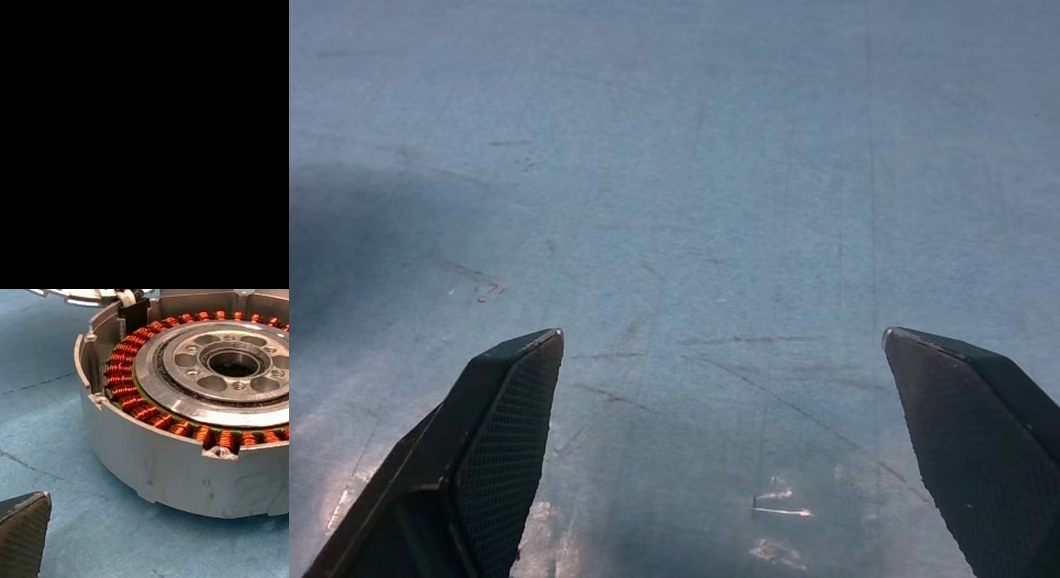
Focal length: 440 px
How much distance separates the camera from point (233, 446) in centimeters? Answer in a sentence. Point (233, 446) sits about 11.4 centimetres away.
What's the depth to point (23, 310) in centimeters? Tell me briefly. Around 22.3 centimetres.
distance camera point (69, 539)
(Unit: centimeters) Answer in a sentence. The camera is 11.6 centimetres from point (69, 539).
Work out how far point (138, 482) is from the camera's viewpoint. (Unit: centimeters) Tell me briefly. Somewhere near 11.7 centimetres.
Find the distance between point (11, 384) and the camera. (Unit: centimeters) Tell me briefly. Looks like 17.3 centimetres.
At what distance from the camera does point (245, 359) appear in centimeters? Tell me briefly. Maybe 14.3 centimetres.
What depth would a depth sensor at the camera report for point (115, 457) in centimeters? Tell me briefly. About 11.9 centimetres from the camera.
